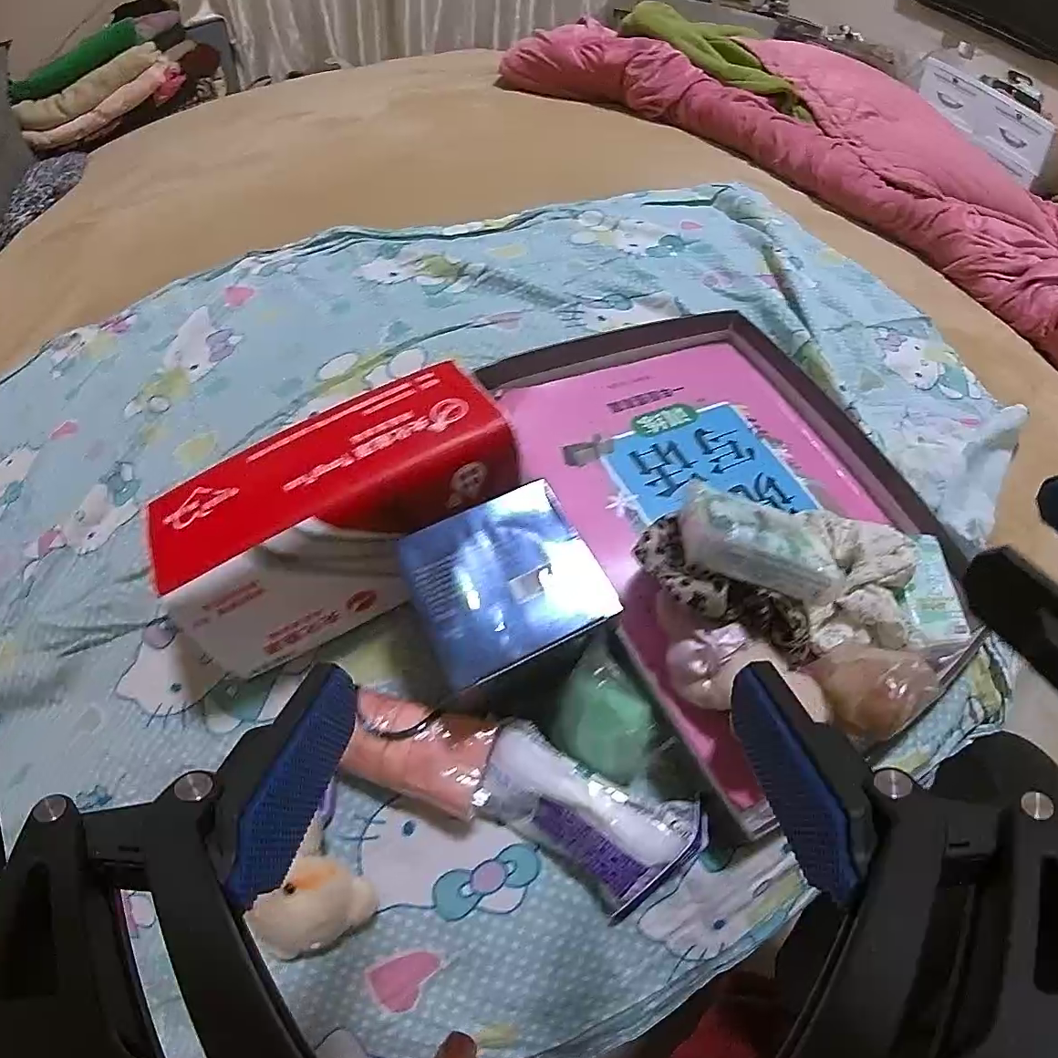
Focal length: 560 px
**Suppose the shallow dark-rimmed tray at column 745, row 328 gets flicked horizontally so it leaves the picture as soon as possible. Does it go left or right? Return JSON.**
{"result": "right"}

**To slide the white-purple packet at column 599, row 830 toward the tissue pack, which way do I push it, left or right, from the camera's view? Return JSON.**
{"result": "right"}

**If you stood in front of the camera, facing it, which way, left or right, would you turn your head to look straight at the cream cloth at column 873, row 565? Return JSON.**
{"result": "left"}

**If an object at the centre and the leopard-print scrunchie were listed from right to left, would the leopard-print scrunchie be listed after or before the centre object? Return JSON.**
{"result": "before"}

**Pulling the leopard-print scrunchie to centre it in the picture: is the leading edge its left or right side? Return JSON.**
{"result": "left"}

